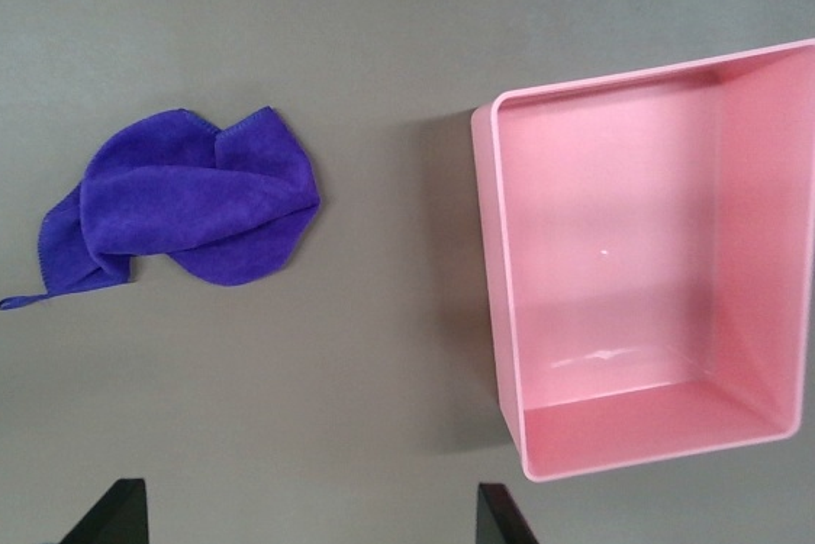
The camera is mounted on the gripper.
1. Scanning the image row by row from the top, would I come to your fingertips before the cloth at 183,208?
no
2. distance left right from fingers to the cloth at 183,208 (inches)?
left by 5.0 in
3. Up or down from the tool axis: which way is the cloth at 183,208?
up
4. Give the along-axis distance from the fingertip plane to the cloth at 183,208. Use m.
0.312 m
